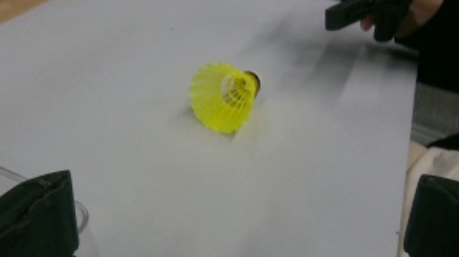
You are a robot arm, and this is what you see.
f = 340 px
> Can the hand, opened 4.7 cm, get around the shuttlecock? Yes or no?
no
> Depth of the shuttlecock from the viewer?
33.7 cm
